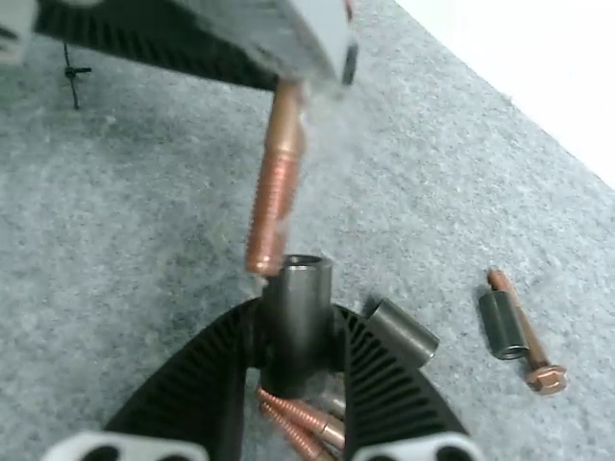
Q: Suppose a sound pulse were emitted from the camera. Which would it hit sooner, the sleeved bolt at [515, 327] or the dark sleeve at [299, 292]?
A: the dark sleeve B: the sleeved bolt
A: A
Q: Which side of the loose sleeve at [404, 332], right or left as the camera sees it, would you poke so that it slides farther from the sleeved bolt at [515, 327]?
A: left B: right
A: B
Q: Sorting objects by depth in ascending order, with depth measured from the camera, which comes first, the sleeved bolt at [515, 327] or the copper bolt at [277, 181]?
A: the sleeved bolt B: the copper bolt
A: B
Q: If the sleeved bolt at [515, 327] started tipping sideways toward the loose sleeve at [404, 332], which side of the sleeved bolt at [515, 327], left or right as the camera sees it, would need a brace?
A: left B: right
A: A
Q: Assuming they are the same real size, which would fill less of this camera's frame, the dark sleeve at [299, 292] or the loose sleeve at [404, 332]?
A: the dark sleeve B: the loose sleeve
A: B
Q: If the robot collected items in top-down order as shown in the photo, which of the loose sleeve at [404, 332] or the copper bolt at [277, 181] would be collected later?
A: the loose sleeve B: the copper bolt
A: A
